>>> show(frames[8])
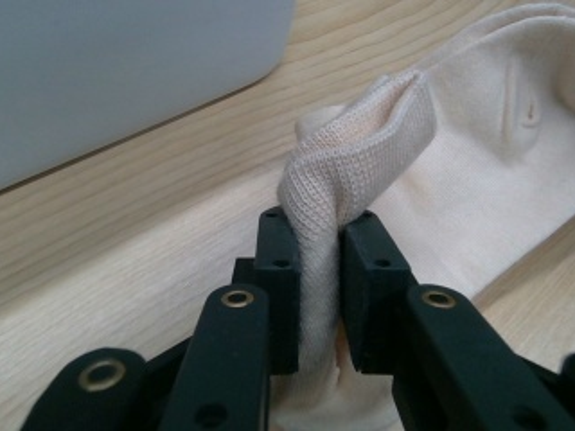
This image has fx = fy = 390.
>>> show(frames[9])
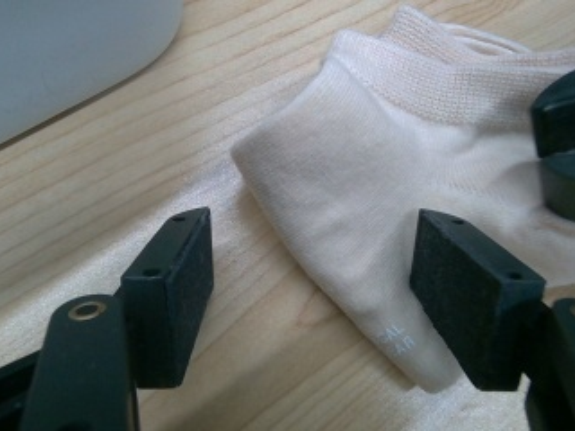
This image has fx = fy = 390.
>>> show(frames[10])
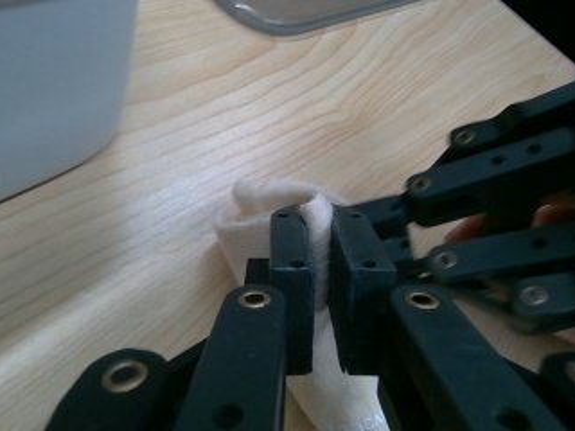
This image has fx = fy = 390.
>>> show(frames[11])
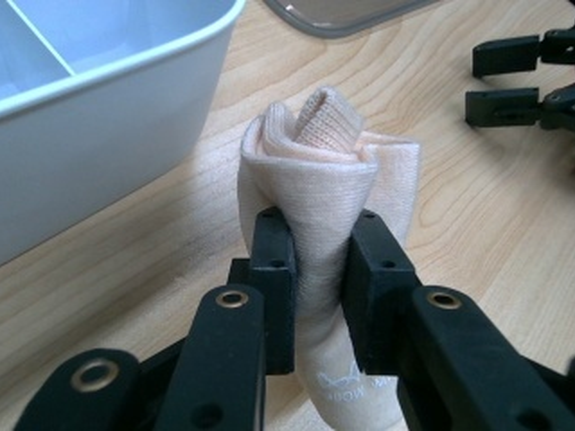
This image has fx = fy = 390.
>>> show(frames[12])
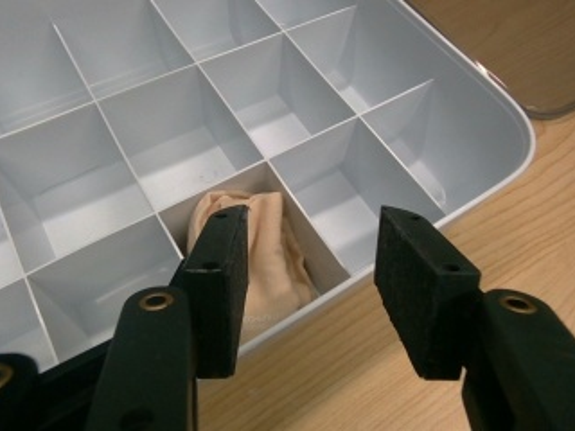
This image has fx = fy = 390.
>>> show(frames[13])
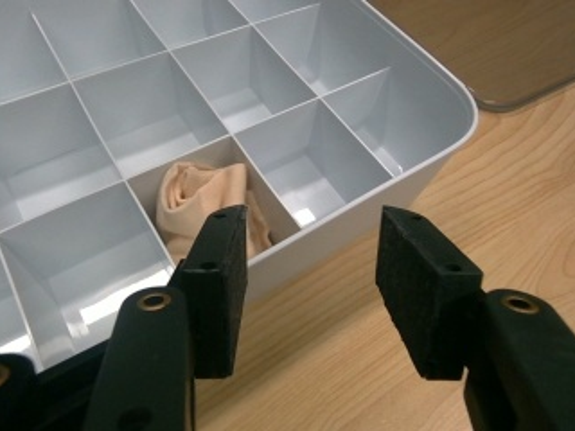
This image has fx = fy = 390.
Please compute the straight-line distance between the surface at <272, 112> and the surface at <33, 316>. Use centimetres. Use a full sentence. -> distance from the surface at <272, 112> to the surface at <33, 316> is roughly 20.5 cm
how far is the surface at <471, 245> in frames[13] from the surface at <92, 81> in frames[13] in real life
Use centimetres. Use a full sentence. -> Taking depth into account, the surface at <92, 81> in frames[13] and the surface at <471, 245> in frames[13] are 26.1 cm apart.
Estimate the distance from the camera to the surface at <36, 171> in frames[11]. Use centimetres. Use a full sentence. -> The surface at <36, 171> in frames[11] has a depth from the camera of 10.1 cm.
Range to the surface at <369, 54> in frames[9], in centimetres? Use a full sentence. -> Looking through the camera, the surface at <369, 54> in frames[9] is about 9.9 cm away.
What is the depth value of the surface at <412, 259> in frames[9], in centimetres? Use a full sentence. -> Measured from the camera, the surface at <412, 259> in frames[9] is 9.3 cm away.
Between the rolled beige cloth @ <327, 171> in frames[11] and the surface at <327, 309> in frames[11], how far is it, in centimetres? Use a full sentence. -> The distance of the surface at <327, 309> in frames[11] from the rolled beige cloth @ <327, 171> in frames[11] is about 3.6 cm.
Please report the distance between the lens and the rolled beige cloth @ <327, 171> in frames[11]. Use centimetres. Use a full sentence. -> The distance between the camera and the rolled beige cloth @ <327, 171> in frames[11] comes out to 8.0 cm.
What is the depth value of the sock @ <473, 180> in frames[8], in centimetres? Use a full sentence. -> Seen from the camera, the sock @ <473, 180> in frames[8] lies at a depth of 14.9 cm.
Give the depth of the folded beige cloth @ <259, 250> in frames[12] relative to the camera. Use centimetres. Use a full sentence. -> The z-distance from the camera to the folded beige cloth @ <259, 250> in frames[12] is 19.4 cm.
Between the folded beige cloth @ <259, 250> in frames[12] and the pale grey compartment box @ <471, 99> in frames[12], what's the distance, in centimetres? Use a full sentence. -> Taking depth into account, the folded beige cloth @ <259, 250> in frames[12] and the pale grey compartment box @ <471, 99> in frames[12] are 14.8 cm apart.
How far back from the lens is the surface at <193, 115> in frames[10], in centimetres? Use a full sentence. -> Along the camera's viewing axis, the surface at <193, 115> in frames[10] is 17.9 cm out.
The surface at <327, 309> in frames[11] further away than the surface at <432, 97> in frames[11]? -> Nope
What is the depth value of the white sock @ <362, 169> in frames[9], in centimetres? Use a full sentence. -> Relative to the camera, the white sock @ <362, 169> in frames[9] sits at a depth of 9.5 cm.
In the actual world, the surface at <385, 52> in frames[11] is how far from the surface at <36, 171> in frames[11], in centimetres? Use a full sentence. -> From the surface at <385, 52> in frames[11] to the surface at <36, 171> in frames[11] it is 23.5 cm.
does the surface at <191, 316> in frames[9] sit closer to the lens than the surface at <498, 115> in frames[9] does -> Yep
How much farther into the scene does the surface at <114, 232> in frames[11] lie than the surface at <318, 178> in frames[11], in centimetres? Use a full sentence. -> Taking the surface at <318, 178> in frames[11] as the reference, the surface at <114, 232> in frames[11] is farther away by 7.0 cm.
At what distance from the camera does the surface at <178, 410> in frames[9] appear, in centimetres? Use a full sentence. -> From where the picture was taken, the surface at <178, 410> in frames[9] is about 9.4 cm away.
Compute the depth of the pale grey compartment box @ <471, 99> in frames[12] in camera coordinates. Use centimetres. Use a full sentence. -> The pale grey compartment box @ <471, 99> in frames[12] has a depth from the camera of 22.4 cm.
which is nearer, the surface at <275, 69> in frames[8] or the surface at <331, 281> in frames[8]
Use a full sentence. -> Between the surface at <275, 69> in frames[8] and the surface at <331, 281> in frames[8], the one that comes first in depth is the surface at <331, 281> in frames[8].
